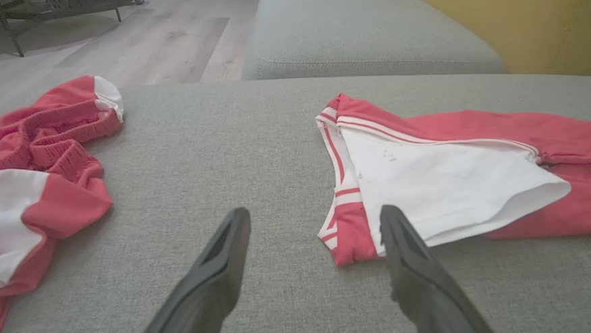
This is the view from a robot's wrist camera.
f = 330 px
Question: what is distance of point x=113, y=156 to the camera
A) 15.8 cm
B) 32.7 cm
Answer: B

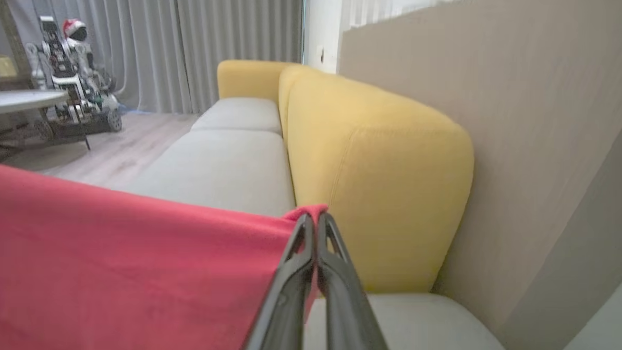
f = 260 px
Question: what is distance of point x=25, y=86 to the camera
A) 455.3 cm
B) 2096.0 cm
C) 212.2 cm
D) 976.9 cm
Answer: C

